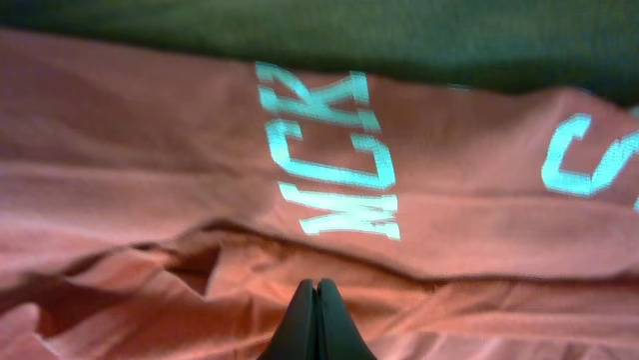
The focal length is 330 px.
the spot at pixel (218, 322) vs the spot at pixel (117, 56), which is further away
the spot at pixel (218, 322)
the spot at pixel (59, 320) vs the spot at pixel (295, 81), which is further away
the spot at pixel (59, 320)
i need the depth for the spot at pixel (171, 42)
about 11.8 cm
Tell me how far it is between the spot at pixel (295, 81) and the spot at pixel (171, 42).
about 4.9 cm
Does the spot at pixel (528, 203) fall at a range of less than 20 cm from the camera?
yes
What's the camera's distance to the spot at pixel (261, 40)?
about 11.8 cm
How far is the spot at pixel (218, 322) to the spot at pixel (117, 56)?
about 11.5 cm
